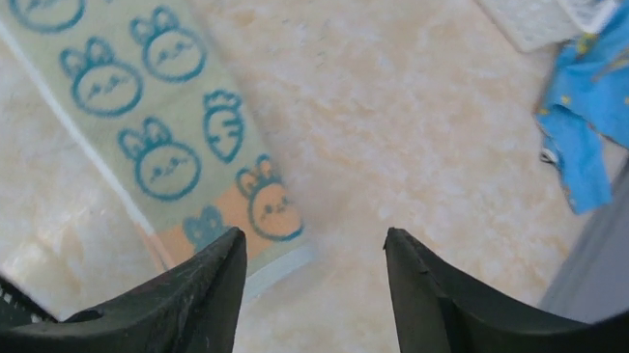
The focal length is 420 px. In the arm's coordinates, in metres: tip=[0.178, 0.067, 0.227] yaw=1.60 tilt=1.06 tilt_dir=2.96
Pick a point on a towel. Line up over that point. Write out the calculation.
Towel: pixel (83, 3)
Where the gripper would land: (233, 238)
Offset right in the picture ≈ -0.128 m
Offset up in the picture ≈ 0.187 m
Picture right, in the arm's axes = (cos(yaw), sin(yaw)) = (cos(1.60), sin(1.60)) = (-0.029, 1.000)
Picture up, in the arm's axes = (-sin(yaw), cos(yaw)) = (-1.000, -0.029)
Move = offset right * picture right + offset up * picture up = -0.128 * (-0.029, 1.000) + 0.187 * (-1.000, -0.029) = (-0.183, -0.133) m
Target = tip + move = (0.178, 0.067) + (-0.183, -0.133) = (-0.005, -0.066) m
Distance to move = sqrt((-0.183)^2 + (-0.133)^2) = 0.226 m
Lined up already (within 0.02 m)? 0.226 >= 0.02, so no
